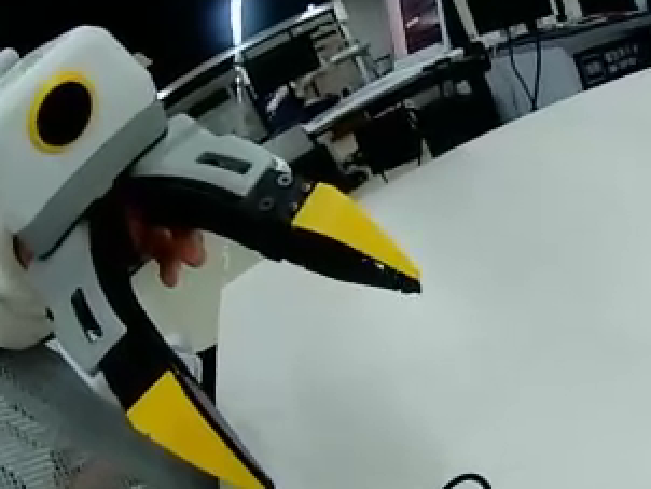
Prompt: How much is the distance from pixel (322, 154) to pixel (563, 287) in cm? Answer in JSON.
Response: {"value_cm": 387}

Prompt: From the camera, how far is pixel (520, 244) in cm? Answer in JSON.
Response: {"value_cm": 28}

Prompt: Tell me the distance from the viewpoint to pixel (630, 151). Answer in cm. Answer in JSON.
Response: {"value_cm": 32}

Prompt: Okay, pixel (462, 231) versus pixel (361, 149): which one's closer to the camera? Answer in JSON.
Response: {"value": "pixel (462, 231)"}

